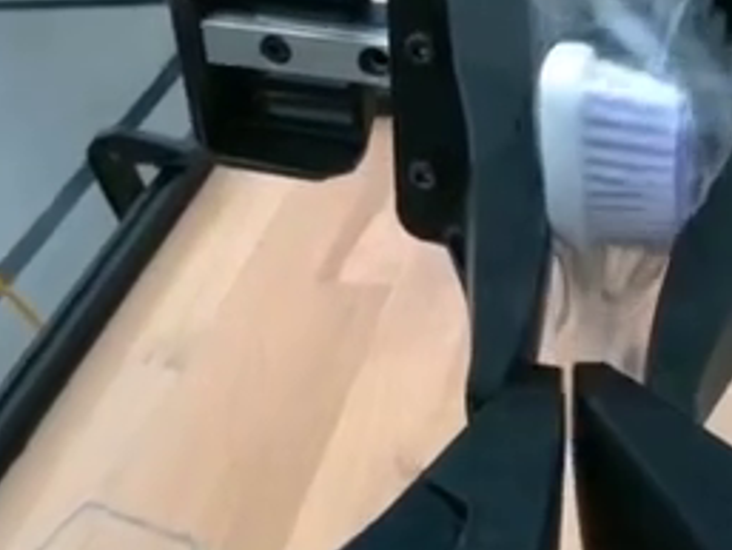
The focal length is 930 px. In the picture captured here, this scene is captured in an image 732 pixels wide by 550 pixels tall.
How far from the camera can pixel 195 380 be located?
1.591 feet

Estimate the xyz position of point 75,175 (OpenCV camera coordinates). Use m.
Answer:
(-0.668, -0.235, 2.224)

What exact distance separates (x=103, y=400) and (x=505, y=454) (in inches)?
17.28

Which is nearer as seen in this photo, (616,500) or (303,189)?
(616,500)

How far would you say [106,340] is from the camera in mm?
523

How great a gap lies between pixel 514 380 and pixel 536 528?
0.111 ft

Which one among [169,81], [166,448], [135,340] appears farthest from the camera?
[169,81]

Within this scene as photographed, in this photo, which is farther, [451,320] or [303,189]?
[303,189]

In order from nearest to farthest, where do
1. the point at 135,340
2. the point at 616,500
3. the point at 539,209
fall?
the point at 616,500, the point at 539,209, the point at 135,340

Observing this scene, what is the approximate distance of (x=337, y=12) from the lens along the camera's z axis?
0.177 m

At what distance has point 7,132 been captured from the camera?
2440 mm

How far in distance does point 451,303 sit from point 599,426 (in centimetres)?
39.1

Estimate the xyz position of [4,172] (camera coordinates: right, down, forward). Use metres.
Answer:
(-0.853, -0.247, 2.293)

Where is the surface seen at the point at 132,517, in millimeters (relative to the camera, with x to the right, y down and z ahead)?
(-103, 109, 435)

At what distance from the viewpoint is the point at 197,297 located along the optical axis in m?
0.529

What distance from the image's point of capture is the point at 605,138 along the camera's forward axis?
4.27 inches

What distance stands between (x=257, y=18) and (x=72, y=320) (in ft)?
1.231

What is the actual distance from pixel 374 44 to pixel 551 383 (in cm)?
9.1

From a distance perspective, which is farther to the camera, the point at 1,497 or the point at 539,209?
the point at 1,497

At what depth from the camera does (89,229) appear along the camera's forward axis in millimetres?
2049

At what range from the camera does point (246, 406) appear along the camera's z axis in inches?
18.32

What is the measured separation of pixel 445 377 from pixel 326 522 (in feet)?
0.292

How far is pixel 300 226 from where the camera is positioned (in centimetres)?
55.3
